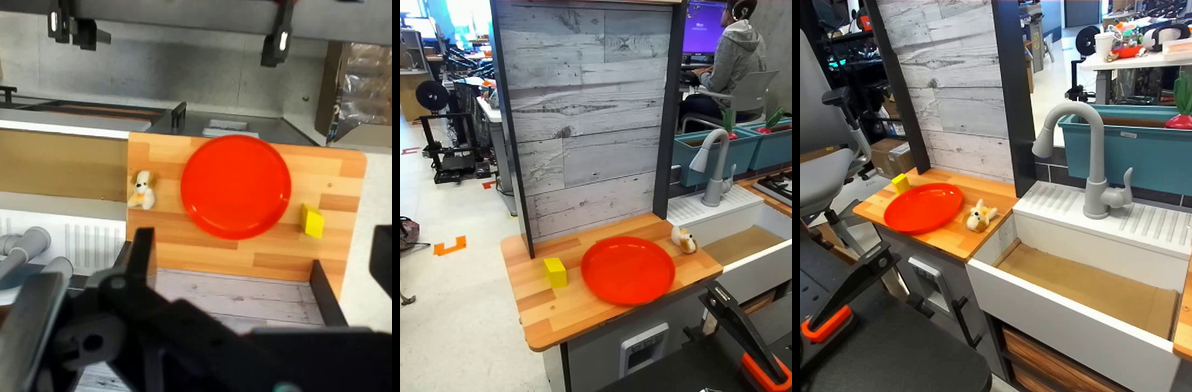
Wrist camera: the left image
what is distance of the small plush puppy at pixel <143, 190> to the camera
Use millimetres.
Close to 637 millimetres.

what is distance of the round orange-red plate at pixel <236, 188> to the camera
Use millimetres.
Close to 682 millimetres.

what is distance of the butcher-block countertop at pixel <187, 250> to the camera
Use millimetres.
Close to 730 millimetres.

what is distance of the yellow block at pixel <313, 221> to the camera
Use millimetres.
Close to 632 millimetres.

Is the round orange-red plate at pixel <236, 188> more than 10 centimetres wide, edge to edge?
Yes

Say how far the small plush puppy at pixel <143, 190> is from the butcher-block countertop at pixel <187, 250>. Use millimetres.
158 millimetres or so.

